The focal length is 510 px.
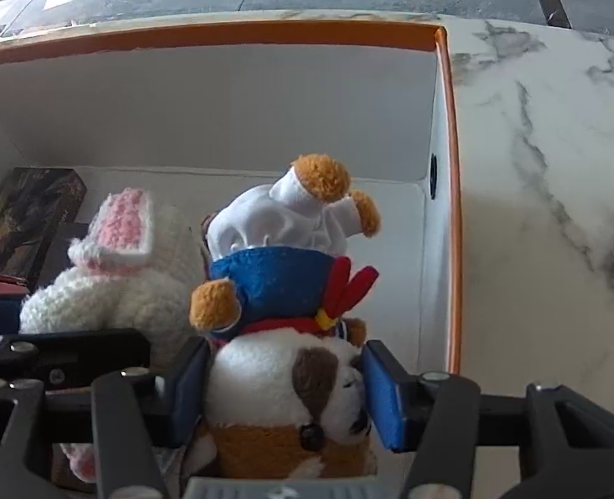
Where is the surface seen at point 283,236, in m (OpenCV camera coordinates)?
(-0.007, -0.004, 0.142)

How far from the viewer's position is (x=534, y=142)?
31.8 centimetres

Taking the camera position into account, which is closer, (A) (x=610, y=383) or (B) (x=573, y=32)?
(A) (x=610, y=383)

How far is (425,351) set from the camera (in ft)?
0.761

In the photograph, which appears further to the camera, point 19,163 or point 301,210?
point 19,163

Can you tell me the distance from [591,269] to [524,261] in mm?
44

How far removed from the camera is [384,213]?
29.8 cm

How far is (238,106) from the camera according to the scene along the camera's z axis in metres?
0.270

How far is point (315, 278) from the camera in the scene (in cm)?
13.5

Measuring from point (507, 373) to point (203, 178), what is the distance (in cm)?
21.9

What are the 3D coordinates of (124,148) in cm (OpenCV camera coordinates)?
(-12.1, -6.7, 31.8)

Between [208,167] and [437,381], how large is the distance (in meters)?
0.257

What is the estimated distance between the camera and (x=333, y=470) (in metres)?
0.122

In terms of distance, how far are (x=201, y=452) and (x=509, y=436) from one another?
0.236 feet

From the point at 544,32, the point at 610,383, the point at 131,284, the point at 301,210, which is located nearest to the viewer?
the point at 301,210

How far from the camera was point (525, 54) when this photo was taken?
36.5 centimetres

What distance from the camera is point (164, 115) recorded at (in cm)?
28.4

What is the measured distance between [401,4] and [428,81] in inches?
39.13

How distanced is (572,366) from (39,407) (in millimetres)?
251

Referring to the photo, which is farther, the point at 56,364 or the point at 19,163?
the point at 19,163

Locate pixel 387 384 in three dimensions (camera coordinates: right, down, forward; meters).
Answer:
(0.017, 0.029, 0.106)

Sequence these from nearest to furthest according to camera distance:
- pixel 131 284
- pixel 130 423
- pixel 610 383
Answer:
pixel 130 423, pixel 131 284, pixel 610 383

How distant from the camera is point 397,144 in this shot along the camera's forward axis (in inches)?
10.95
